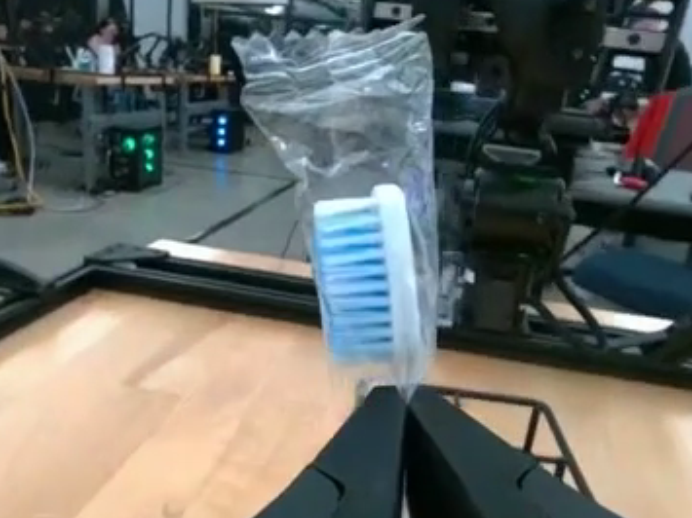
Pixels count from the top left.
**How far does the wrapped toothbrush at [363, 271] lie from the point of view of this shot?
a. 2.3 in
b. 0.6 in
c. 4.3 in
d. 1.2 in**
c. 4.3 in

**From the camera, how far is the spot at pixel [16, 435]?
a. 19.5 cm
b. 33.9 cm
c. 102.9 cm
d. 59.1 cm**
b. 33.9 cm

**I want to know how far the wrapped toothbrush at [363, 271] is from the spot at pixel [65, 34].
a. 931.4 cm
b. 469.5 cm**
b. 469.5 cm

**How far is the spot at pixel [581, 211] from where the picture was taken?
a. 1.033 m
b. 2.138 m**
a. 1.033 m

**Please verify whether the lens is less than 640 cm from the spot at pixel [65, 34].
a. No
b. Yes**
b. Yes

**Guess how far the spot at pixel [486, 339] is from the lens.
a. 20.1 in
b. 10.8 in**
a. 20.1 in

